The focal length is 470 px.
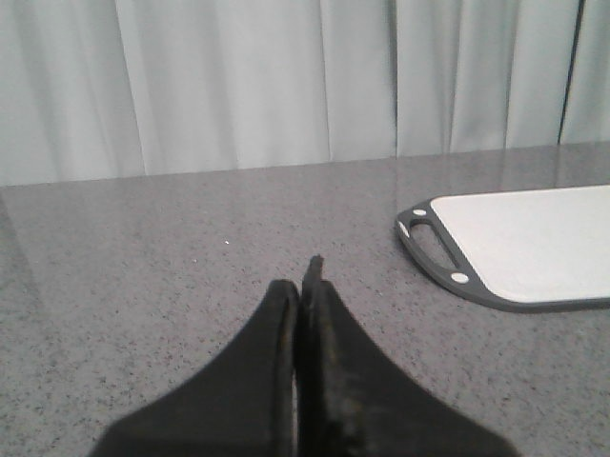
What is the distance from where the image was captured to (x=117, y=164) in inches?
30.83

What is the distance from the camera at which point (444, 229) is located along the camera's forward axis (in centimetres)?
52.8

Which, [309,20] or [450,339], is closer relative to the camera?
[450,339]

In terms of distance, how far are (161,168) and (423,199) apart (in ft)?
1.436

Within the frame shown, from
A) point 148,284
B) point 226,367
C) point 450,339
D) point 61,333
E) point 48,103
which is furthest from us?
point 48,103

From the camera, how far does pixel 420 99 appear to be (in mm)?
769

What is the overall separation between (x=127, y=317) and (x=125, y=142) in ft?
1.404

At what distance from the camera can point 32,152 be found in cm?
76.2

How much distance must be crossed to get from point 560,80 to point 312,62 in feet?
1.340

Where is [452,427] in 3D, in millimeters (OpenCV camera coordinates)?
(19, 29, 62)

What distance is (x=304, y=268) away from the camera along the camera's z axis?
477 millimetres

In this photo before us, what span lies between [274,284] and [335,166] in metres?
0.676

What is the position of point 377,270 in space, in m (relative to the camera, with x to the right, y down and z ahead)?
(0.072, 0.063, 0.465)

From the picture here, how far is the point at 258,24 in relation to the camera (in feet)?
2.345

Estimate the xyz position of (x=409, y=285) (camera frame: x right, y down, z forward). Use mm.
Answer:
(97, 73, 439)

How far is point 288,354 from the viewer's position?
0.302ft

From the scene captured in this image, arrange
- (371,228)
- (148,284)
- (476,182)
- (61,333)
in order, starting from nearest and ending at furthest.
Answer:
(61,333) → (148,284) → (371,228) → (476,182)

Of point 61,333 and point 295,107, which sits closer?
point 61,333

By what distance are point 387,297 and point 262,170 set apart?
0.418m

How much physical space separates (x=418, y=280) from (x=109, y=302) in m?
0.294

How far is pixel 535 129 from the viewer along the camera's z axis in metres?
0.801

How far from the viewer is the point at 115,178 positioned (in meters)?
0.793

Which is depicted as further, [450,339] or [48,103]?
[48,103]
